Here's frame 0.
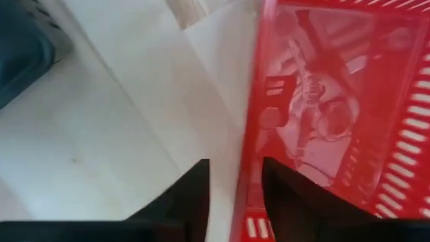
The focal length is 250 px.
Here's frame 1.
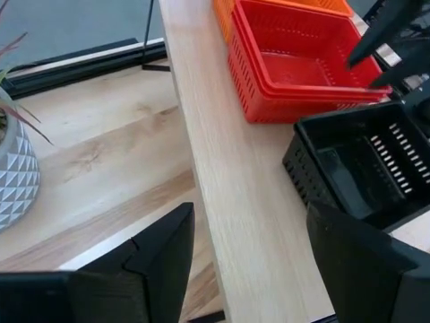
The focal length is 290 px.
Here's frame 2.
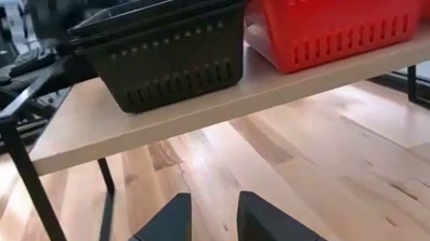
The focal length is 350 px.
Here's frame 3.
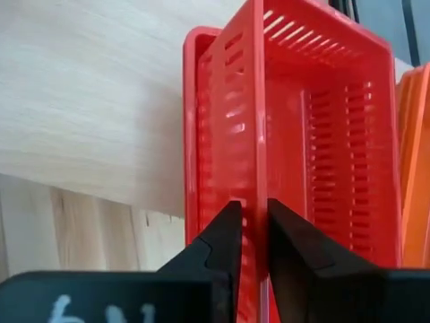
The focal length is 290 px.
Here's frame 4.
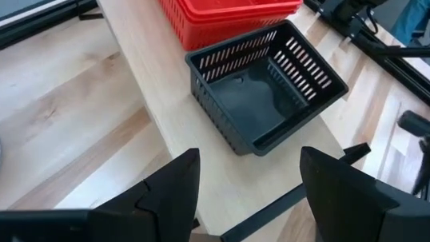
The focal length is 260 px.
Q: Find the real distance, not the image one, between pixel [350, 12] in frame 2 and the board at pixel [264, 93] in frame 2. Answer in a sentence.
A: Pixel [350, 12] in frame 2 and the board at pixel [264, 93] in frame 2 sit about 7.6 centimetres from each other.
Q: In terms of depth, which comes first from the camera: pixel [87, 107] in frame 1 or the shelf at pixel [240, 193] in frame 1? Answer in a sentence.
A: Of the two, pixel [87, 107] in frame 1 and the shelf at pixel [240, 193] in frame 1, the one nearest the camera is the shelf at pixel [240, 193] in frame 1.
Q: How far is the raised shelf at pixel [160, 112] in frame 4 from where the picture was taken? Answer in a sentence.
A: Judging by eye, the raised shelf at pixel [160, 112] in frame 4 is 25.9 centimetres from the camera.
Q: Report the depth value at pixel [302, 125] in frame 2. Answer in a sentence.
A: The distance between the lens and pixel [302, 125] in frame 2 is 50.3 centimetres.
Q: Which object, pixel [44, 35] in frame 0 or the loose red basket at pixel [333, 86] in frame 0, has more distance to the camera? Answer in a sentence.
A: From the camera's viewpoint, the farther of pixel [44, 35] in frame 0 and the loose red basket at pixel [333, 86] in frame 0 is the loose red basket at pixel [333, 86] in frame 0.
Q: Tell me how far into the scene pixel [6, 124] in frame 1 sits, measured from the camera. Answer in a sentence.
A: The camera is separated from pixel [6, 124] in frame 1 by 25.7 centimetres.
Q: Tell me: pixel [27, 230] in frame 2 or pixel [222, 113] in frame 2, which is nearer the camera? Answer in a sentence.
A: From the camera's viewpoint, the closer of pixel [27, 230] in frame 2 and pixel [222, 113] in frame 2 is pixel [222, 113] in frame 2.
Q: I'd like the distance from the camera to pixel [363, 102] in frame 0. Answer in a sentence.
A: The photo places pixel [363, 102] in frame 0 at a depth of 15.5 centimetres.
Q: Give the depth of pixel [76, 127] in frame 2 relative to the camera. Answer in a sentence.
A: The distance from the camera to pixel [76, 127] in frame 2 is 25.9 centimetres.
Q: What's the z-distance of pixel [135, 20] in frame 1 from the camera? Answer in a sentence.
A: The distance between the lens and pixel [135, 20] in frame 1 is 182.4 centimetres.
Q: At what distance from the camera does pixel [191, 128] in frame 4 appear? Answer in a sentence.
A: The camera is separated from pixel [191, 128] in frame 4 by 26.2 centimetres.
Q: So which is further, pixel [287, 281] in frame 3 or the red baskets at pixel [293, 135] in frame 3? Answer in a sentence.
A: Out of pixel [287, 281] in frame 3 and the red baskets at pixel [293, 135] in frame 3, the one further from the camera is the red baskets at pixel [293, 135] in frame 3.
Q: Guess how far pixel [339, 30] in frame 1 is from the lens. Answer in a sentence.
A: The depth of pixel [339, 30] in frame 1 is 34.9 centimetres.
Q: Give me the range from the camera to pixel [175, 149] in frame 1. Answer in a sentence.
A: Along the camera's viewing axis, pixel [175, 149] in frame 1 is 43.5 centimetres out.
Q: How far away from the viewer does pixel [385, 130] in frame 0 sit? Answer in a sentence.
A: The z-distance from the camera to pixel [385, 130] in frame 0 is 16.1 centimetres.
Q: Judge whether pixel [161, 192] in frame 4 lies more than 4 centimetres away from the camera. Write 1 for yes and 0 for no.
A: 1
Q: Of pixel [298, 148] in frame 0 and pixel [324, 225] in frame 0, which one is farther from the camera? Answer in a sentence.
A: Out of pixel [324, 225] in frame 0 and pixel [298, 148] in frame 0, the one further from the camera is pixel [298, 148] in frame 0.
